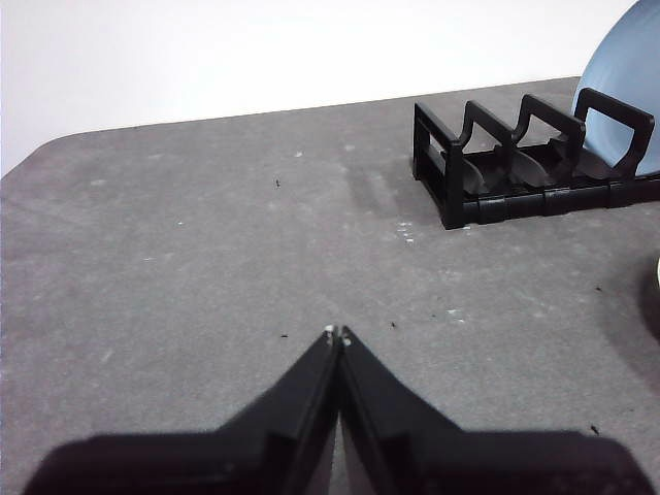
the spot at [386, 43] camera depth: 713 mm.
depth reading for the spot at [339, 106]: 723 mm.
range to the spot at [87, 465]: 53 mm.
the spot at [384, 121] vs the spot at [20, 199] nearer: The spot at [20, 199].
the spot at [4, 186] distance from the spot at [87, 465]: 628 mm.
